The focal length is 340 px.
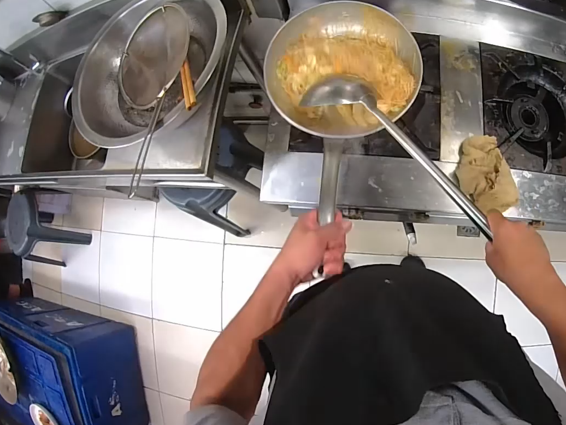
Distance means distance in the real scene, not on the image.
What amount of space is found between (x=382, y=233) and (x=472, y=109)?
810 mm

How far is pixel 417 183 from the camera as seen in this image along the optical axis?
2.024ft

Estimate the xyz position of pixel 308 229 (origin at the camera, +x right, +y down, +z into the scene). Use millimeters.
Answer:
(36, 23, 471)

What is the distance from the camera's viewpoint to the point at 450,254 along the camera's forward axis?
4.423ft

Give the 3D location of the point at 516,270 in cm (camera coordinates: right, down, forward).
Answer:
(29.0, 7.5, 34.3)

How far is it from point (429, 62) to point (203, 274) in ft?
4.205

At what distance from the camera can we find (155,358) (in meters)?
1.574

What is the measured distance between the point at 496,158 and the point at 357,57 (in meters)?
0.334

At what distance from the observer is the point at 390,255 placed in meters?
1.350

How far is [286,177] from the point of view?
0.674 m

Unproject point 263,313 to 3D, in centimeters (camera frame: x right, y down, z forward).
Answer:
(-3.0, 13.6, 44.6)

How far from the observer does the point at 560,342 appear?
11.20 inches

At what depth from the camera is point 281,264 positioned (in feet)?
1.550

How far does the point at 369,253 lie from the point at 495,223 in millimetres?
1015

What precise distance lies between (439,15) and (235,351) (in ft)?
2.590

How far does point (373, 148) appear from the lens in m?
0.633

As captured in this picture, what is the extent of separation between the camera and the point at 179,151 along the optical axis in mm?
654

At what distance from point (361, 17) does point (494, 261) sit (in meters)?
0.535
